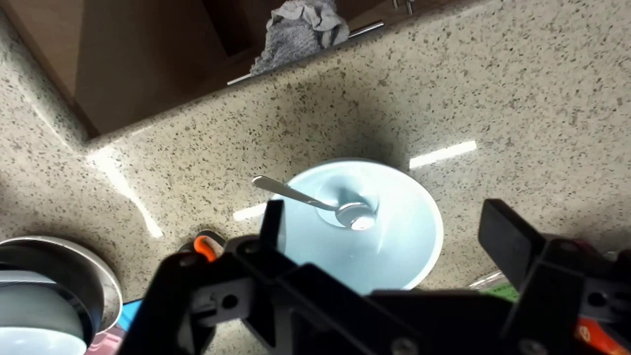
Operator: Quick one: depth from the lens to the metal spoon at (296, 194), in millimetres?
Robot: 341
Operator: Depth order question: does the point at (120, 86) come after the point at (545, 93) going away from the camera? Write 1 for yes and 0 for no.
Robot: 1
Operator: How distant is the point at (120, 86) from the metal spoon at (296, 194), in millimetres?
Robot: 365
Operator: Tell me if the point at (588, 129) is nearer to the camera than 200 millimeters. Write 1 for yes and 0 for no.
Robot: 0
